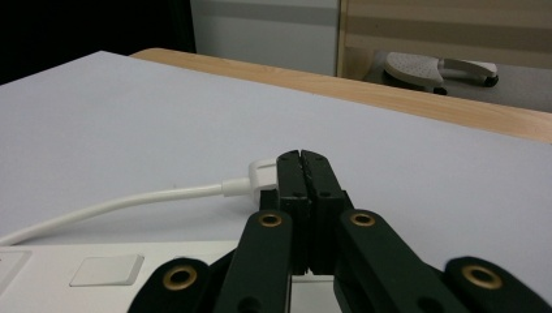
If I drew a straight line from the plug located at (262,175) to the point at (211,94), how long would it be? Measure in millimetres. Reply in plain English. About 194 mm, straight-line.
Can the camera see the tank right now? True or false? False.
Distance of the point at (395,205) from camera < 400 mm? True or false? True.
Which is further into the scene, the point at (418,68) or the point at (120,265)? Reply in plain English. My answer is the point at (418,68).
